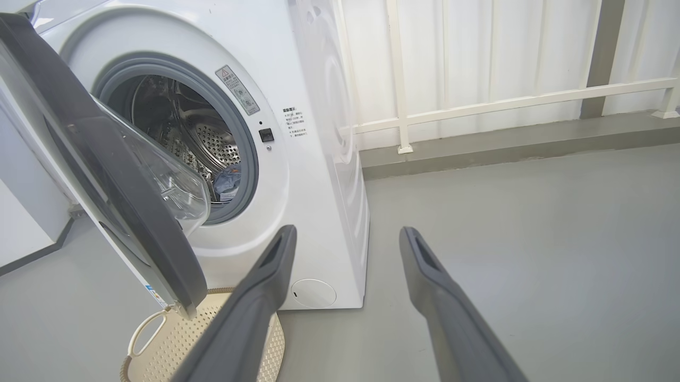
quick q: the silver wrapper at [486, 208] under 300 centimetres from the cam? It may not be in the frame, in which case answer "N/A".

N/A

How much larger is the depth of point [541, 164] than that of point [558, 369]?

~61.4 centimetres.

Estimate depth: point [83, 282].

~93.0 centimetres.

